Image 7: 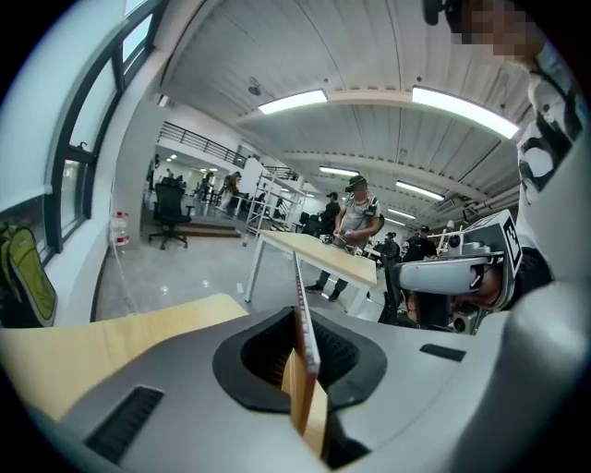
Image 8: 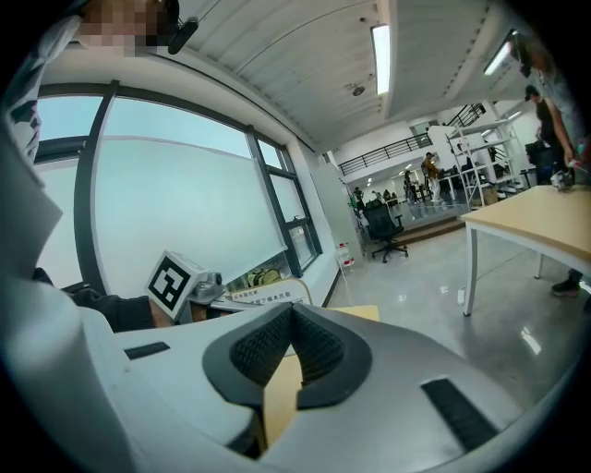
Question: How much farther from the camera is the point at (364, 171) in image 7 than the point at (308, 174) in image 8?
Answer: 3.9 ft

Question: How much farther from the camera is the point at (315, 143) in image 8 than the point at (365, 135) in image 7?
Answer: 3.2 ft

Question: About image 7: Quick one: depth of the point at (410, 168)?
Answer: 7.8 ft

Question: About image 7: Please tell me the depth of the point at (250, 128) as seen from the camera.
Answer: 9.7 ft

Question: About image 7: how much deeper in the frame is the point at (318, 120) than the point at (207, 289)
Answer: 2.8 ft

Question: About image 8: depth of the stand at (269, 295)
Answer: 0.6 ft

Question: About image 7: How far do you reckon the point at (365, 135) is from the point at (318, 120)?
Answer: 3.0 ft

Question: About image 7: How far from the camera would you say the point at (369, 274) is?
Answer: 2.9 ft

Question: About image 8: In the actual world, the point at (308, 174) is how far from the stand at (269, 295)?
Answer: 8.0 ft

